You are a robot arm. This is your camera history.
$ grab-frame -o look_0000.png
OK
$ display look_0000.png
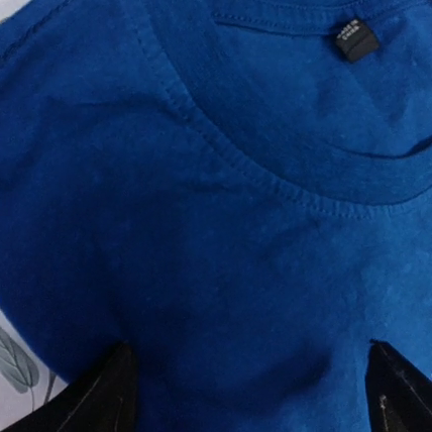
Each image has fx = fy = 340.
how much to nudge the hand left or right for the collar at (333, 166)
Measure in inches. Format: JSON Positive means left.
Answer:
{"left_in": -1.1}
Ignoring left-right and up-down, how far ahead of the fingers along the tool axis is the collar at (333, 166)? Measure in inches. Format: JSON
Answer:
{"estimate_in": 1.9}
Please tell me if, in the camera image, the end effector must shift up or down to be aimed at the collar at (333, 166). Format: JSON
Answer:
{"estimate": "up"}
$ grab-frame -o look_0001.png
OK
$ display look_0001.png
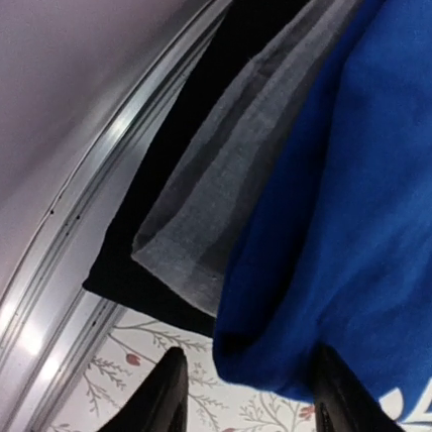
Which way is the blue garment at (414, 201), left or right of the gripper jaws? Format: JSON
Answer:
{"estimate": "right"}
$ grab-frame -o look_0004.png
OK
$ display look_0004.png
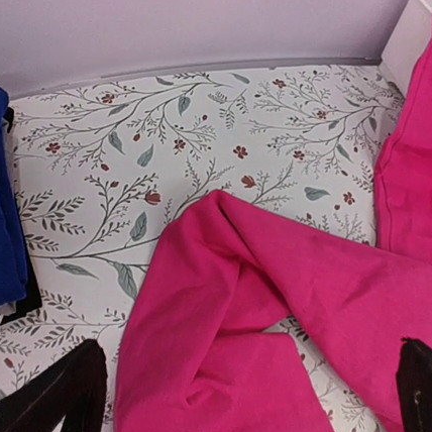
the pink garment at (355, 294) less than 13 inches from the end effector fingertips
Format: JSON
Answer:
{"estimate": true}
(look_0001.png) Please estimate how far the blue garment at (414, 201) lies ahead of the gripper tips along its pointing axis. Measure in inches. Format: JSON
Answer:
{"estimate_in": 1.0}
